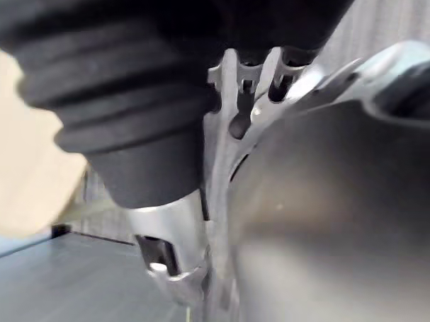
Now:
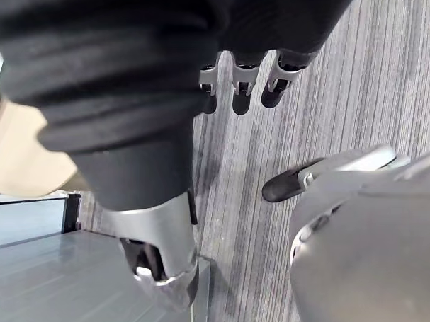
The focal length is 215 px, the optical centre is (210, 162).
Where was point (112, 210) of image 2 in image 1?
on the gripper
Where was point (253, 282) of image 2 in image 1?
hidden
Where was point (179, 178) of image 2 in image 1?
on the gripper
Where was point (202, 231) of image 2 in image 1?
hidden
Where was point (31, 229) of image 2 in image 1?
[19, 236]
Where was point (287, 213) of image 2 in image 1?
hidden
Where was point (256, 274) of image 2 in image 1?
hidden
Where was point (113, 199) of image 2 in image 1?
on the gripper
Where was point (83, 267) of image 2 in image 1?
[78, 281]
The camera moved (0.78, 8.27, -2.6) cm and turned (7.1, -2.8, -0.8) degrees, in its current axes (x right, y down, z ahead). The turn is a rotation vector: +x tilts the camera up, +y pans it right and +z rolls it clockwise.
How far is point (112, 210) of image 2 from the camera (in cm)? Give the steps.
Same point in image 1: it moves with the camera, so can't triangulate
Depth by eye ≈ 6.7 cm
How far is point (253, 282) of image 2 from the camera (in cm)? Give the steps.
Same point in image 1: hidden, so can't triangulate
Depth by eye ≈ 57.5 cm
